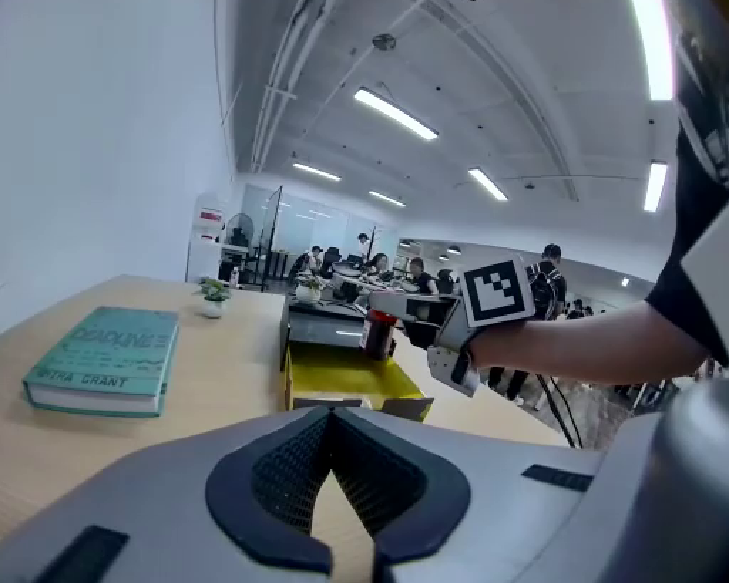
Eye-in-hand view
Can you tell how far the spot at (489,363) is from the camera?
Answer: ~238 mm
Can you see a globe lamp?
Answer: No
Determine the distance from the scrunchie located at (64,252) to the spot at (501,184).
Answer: I can't answer that: there isn't a scrunchie in the photo.
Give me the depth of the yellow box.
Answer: ~380 mm
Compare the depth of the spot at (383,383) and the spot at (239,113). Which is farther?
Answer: The spot at (239,113)
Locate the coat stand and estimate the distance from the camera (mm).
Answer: I can't see the coat stand here.
